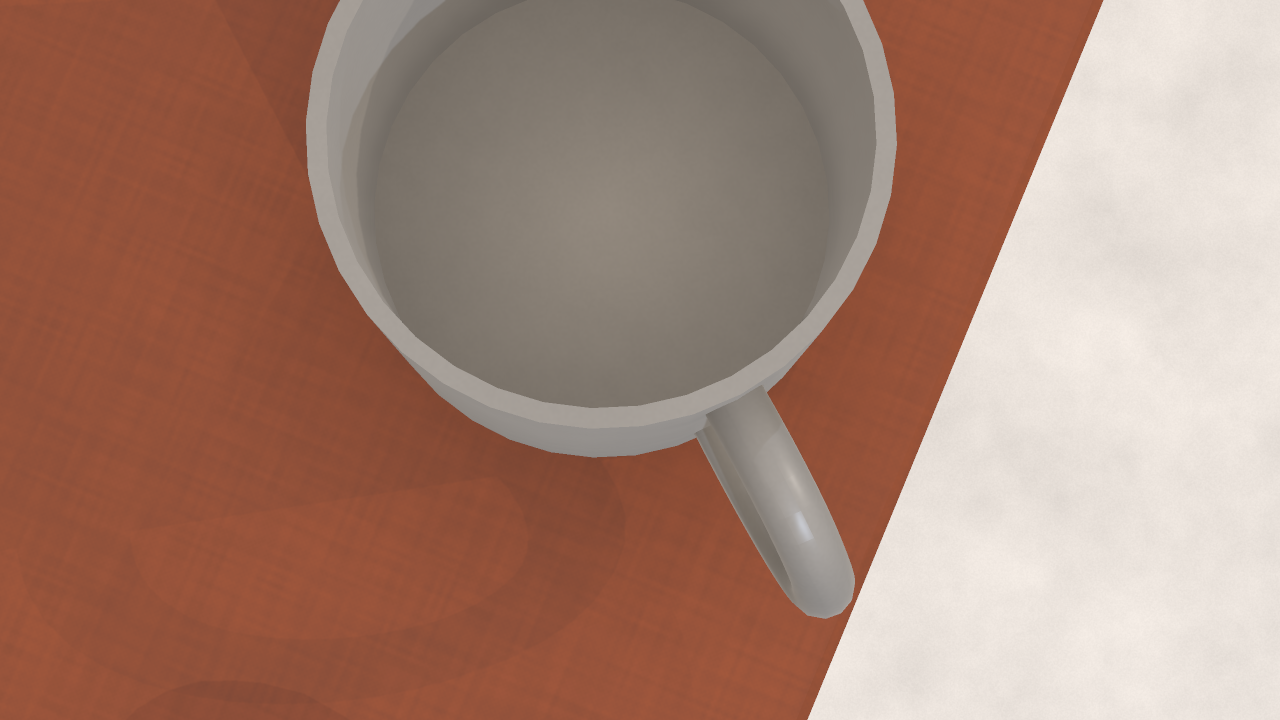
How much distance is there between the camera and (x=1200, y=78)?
1263 millimetres

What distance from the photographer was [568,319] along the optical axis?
1.723 feet

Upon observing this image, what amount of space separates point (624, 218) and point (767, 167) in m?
0.027

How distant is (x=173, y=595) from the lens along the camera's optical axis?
0.525 m

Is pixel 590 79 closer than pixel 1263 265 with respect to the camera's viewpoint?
Yes

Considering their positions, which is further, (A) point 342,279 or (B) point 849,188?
(A) point 342,279

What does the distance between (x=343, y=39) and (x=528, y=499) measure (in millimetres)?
118

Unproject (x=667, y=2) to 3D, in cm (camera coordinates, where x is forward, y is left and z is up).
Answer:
(53.0, -0.5, 6.4)

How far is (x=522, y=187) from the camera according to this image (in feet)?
1.729

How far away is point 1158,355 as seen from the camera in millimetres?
1254

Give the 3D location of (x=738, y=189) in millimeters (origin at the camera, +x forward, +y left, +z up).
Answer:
(527, -17, 30)

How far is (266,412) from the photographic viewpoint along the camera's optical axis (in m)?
0.527

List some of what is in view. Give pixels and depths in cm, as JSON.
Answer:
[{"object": "mug", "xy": [614, 222], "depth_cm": 52.7}]

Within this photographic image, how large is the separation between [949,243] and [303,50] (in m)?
0.121

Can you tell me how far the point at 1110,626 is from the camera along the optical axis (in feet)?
4.085

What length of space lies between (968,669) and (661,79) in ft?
2.455

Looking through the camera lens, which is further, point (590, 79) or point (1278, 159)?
point (1278, 159)

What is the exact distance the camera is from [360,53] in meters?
0.458
